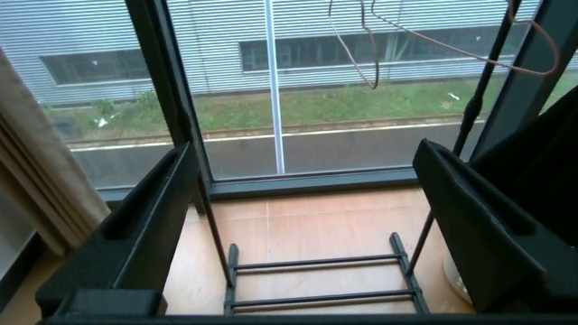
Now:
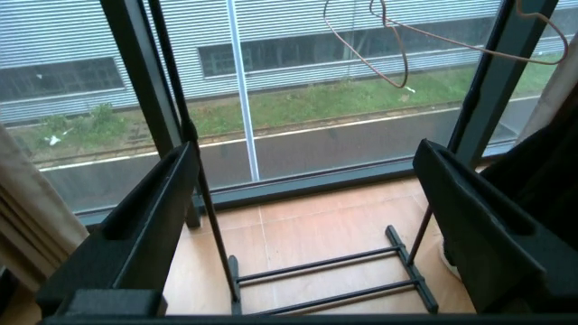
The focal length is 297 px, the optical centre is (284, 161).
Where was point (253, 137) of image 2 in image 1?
[282, 134]
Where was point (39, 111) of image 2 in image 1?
[92, 95]
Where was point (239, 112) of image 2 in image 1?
[271, 108]
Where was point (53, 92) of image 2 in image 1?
[102, 79]
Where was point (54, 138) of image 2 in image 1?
[102, 121]
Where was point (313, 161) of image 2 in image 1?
[340, 161]
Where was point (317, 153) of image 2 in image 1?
[344, 154]
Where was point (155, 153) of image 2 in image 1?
hidden
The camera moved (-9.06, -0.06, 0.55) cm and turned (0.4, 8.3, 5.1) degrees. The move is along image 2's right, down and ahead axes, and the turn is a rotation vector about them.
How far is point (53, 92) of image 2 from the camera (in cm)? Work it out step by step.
In image 1: (102, 79)
Lens distortion: small
With the camera's turn undone = (102, 79) rotated by (-0.4, -8.3, -5.1) degrees = (29, 93)
Parallax in x = 29 - 53 = -24 px
Pixels from centre = 29 - 284 = -255 px
Depth = (focal length · move right - pixels from centre · move ahead) / parallax = (297 · (-9.06) - (-255) · 0.55) / (-24) = (-2690.82 - (-140.25)) / (-24) = -2550.57 / (-24) = 106.3 cm
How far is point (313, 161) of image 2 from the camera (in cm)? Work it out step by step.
In image 1: (340, 161)
Lens distortion: small
With the camera's turn undone = (340, 161) rotated by (-0.4, -8.3, -5.1) degrees = (296, 160)
Parallax in x = 296 - 313 = -17 px
Pixels from centre = 296 - 284 = 12 px
Depth = (focal length · move right - pixels from centre · move ahead) / parallax = (297 · (-9.06) - 12 · 0.55) / (-17) = (-2690.82 - 6.6) / (-17) = -2697.42 / (-17) = 158.7 cm
